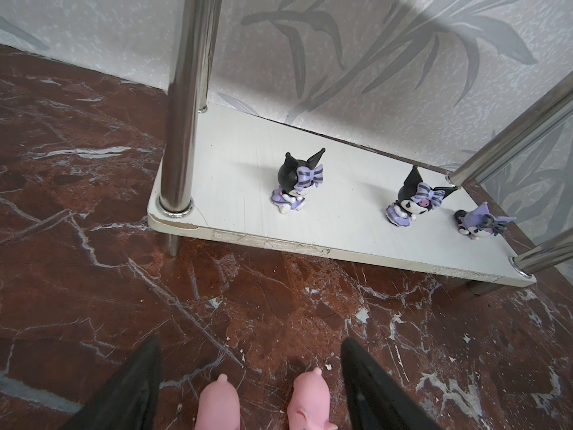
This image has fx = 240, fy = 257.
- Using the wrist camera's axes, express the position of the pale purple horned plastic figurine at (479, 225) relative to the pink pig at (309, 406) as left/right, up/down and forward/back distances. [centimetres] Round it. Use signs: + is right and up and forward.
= 25, 12, 13
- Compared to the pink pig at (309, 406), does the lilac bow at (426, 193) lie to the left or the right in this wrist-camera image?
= right
